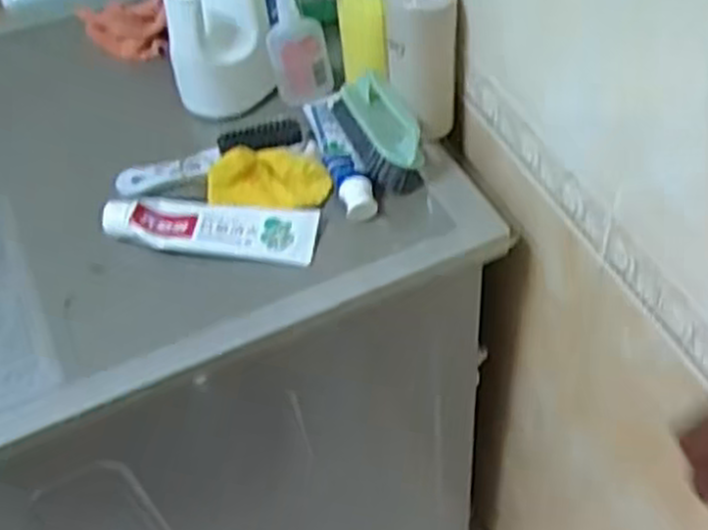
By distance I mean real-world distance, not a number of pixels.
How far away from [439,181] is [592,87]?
25.3 centimetres

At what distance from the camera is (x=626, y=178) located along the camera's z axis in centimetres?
58.0

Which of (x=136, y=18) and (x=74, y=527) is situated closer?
(x=74, y=527)

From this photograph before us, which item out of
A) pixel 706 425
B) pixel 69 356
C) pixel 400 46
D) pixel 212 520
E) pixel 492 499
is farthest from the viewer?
pixel 492 499

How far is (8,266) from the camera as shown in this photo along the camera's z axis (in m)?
0.78

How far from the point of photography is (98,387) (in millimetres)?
664

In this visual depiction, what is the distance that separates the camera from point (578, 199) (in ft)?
2.18

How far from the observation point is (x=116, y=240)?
29.91 inches

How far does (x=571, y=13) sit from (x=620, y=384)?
0.33 m

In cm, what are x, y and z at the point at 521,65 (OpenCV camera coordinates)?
(15.0, -18.0, 69.0)

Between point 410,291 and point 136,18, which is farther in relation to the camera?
point 136,18

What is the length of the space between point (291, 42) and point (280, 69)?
3.1 cm

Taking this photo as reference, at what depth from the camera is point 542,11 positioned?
615 mm

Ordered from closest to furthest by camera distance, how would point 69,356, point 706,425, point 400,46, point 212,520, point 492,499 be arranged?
point 706,425 < point 69,356 < point 400,46 < point 212,520 < point 492,499

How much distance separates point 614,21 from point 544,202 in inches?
9.10

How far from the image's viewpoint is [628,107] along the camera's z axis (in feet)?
1.80

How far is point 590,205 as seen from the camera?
648 millimetres

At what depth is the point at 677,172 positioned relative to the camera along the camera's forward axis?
51.9 centimetres

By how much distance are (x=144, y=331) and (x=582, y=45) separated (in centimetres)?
44.5

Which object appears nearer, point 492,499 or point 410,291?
point 410,291

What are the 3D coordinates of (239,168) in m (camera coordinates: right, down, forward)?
(-0.107, -0.093, 0.794)

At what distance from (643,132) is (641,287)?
0.14 metres

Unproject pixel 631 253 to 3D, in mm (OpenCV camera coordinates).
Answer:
(226, -10, 611)
